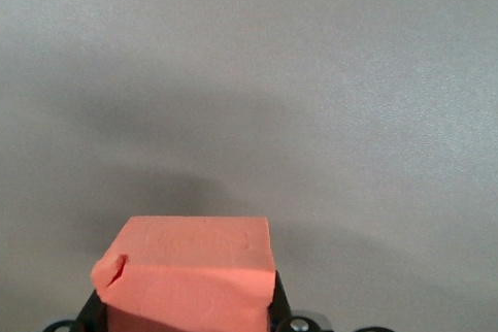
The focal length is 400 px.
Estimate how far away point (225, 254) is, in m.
0.13
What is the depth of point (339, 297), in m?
0.25
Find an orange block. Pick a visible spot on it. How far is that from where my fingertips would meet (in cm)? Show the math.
Where the fingertips would meet: pixel (191, 288), depth ≈ 16.4 cm
Orange block: pixel (185, 285), depth ≈ 12.5 cm
Forward = object depth - fingertip depth = 12.5 - 16.4 = -3.9 cm
Right of the fingertips ≈ 0.1 cm
Down from the fingertips ≈ -1.5 cm
Total distance = √(forward² + right² + down²) = √((-3.9)² + 0.1² + (-1.5)²) = 4.2 cm
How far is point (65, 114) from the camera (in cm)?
27.2
